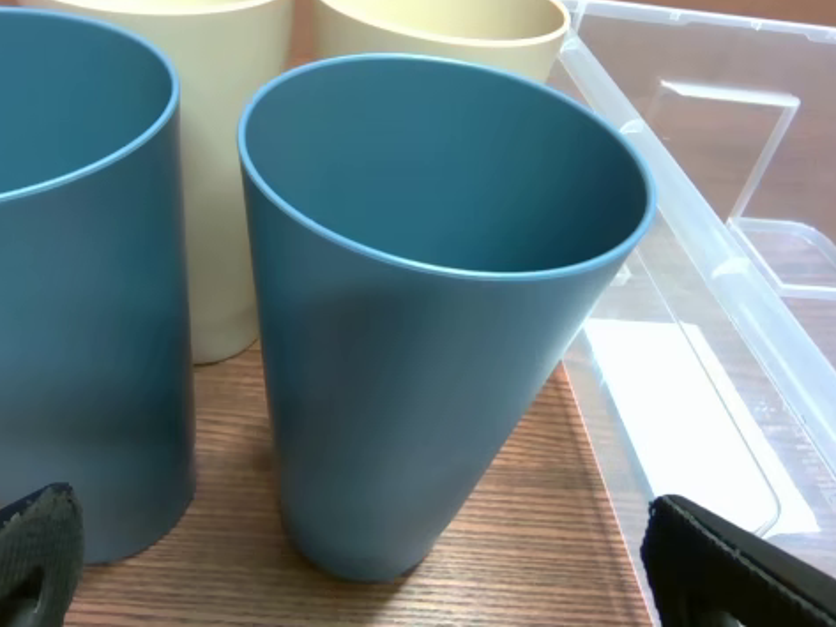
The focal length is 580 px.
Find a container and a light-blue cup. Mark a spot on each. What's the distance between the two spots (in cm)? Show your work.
Container: pixel (748, 359), depth ≈ 16.6 cm
Light-blue cup: pixel (455, 205), depth ≈ 17.9 cm
Difference across the image ≈ 9.6 cm
Depth difference = 17.9 − 16.6 = 1.3 cm
Straight-line distance = √(difference across the image² + depth difference²) = √(9.6² + 1.3²) = 9.7 cm
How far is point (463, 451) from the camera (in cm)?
14.3
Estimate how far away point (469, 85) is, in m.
0.157
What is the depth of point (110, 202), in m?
0.110
